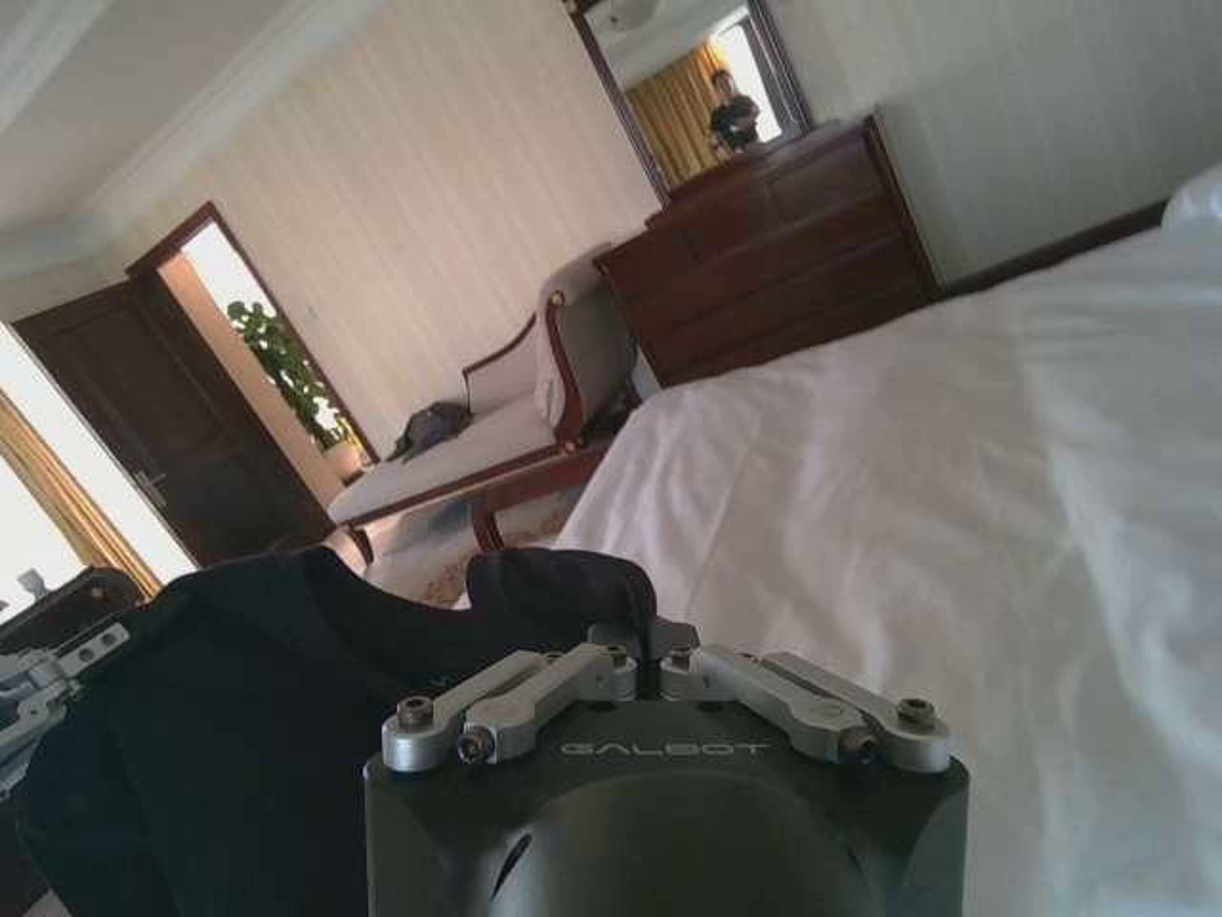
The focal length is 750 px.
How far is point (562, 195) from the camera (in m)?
3.497
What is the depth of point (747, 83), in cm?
299.4
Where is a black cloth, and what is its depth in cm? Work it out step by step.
Location: (722, 123)
Endpoints: (734, 98), (734, 149)
Size in the image = 149 − 98 = 51 px
Physical size ≈ 19.8 cm
Distance from the camera = focal length × physical size ÷ size in the image = 750 × 19.8 ÷ 51 = 291.2 cm
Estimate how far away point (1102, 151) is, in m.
2.738
